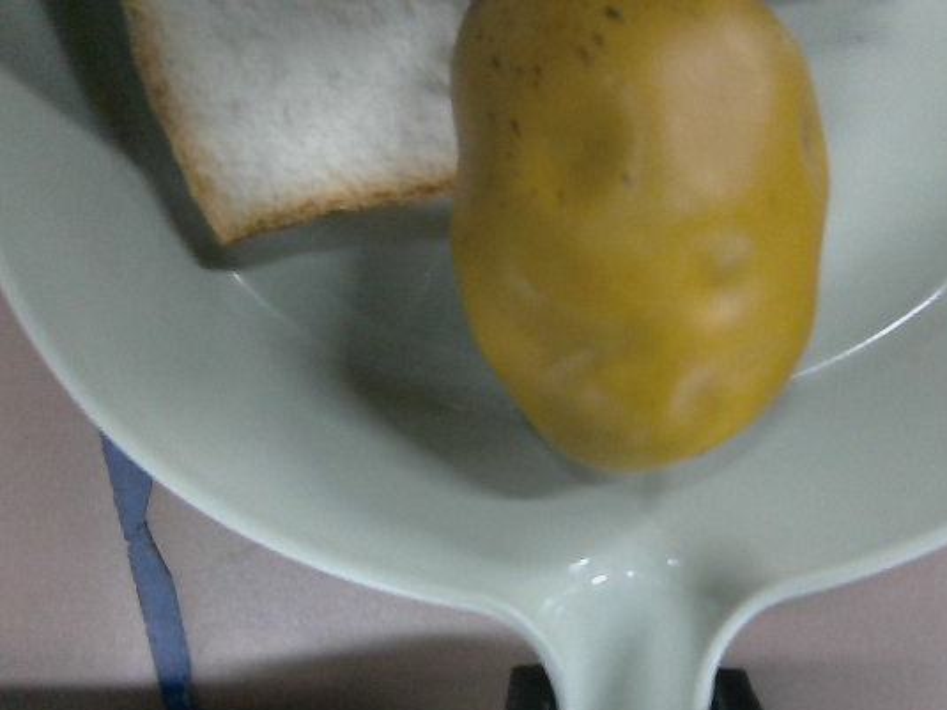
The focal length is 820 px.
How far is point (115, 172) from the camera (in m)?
0.155
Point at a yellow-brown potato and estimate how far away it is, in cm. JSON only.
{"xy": [639, 208], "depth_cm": 11.8}
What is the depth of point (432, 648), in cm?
22.8
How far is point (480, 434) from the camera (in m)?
0.180
